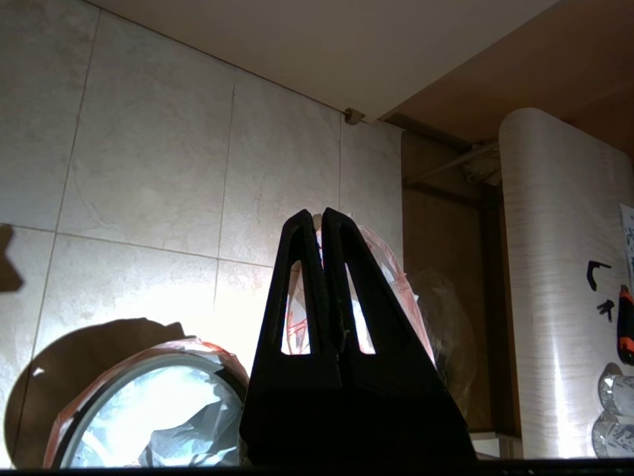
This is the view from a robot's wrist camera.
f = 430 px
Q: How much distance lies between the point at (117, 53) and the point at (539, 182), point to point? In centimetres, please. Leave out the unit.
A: 89.2
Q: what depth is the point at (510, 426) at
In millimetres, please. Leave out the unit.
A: 1190
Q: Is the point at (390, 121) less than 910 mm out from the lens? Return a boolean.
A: False
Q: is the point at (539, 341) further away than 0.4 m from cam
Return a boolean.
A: True
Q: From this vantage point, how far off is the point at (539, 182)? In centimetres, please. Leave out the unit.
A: 84.7
